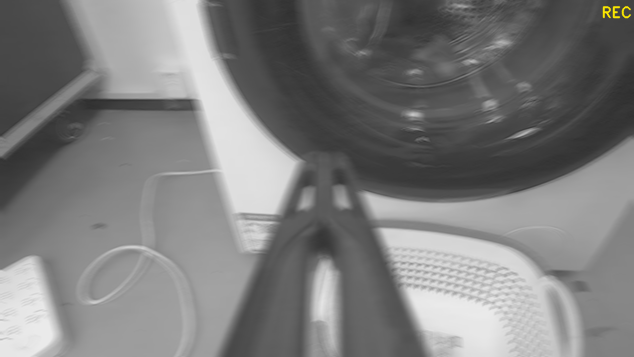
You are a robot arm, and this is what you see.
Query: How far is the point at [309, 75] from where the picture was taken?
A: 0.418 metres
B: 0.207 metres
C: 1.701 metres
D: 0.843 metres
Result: A
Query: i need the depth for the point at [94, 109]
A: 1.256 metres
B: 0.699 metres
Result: A
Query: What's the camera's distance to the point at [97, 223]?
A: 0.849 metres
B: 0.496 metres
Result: A
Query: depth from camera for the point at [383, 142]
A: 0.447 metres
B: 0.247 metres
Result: A
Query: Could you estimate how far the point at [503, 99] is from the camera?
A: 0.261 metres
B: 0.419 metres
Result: B
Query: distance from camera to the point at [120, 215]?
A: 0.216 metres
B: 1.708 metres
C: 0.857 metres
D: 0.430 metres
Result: C
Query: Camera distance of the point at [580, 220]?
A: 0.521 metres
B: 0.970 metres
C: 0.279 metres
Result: A
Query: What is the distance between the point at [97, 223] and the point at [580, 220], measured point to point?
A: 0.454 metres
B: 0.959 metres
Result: B
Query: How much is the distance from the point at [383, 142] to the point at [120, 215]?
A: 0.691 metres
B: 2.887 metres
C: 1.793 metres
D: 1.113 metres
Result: A
